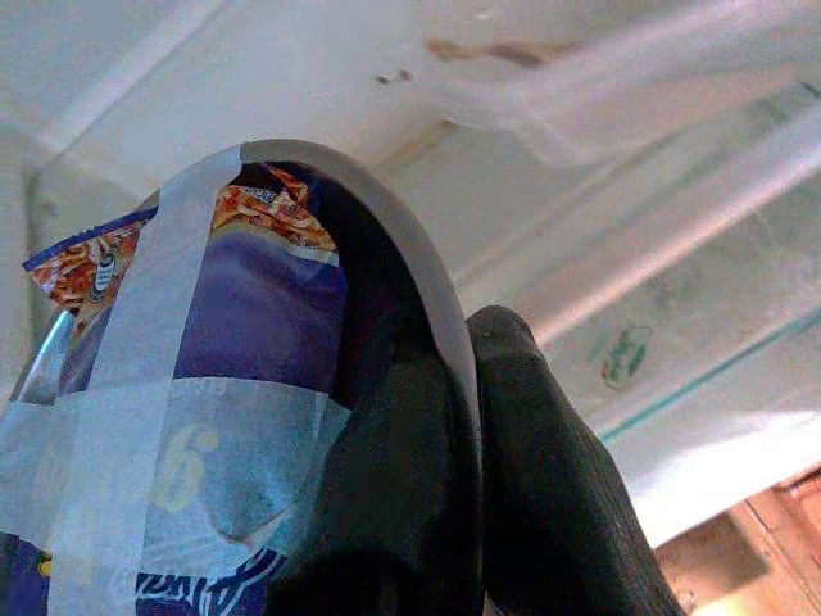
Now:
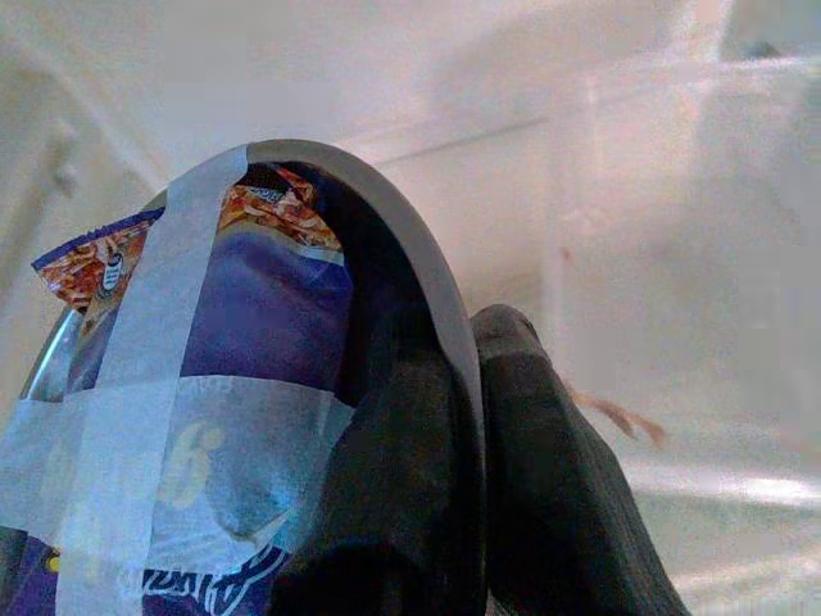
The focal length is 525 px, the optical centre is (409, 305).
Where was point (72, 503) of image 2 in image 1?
moved
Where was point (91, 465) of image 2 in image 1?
moved
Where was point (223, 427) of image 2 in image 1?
moved
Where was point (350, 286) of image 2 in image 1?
moved
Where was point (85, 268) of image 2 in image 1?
moved
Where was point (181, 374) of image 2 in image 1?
moved
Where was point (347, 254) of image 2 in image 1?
moved
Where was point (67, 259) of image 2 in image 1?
moved
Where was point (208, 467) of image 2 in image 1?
moved
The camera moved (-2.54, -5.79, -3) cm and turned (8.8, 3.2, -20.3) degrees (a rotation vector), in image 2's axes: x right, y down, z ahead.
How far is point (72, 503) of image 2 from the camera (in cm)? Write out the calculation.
Same point in image 1: it moved, so can't triangulate
Depth by eye: about 9.3 cm
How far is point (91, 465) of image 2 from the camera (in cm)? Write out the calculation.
Same point in image 1: it moved, so can't triangulate
Depth by eye: about 9.3 cm
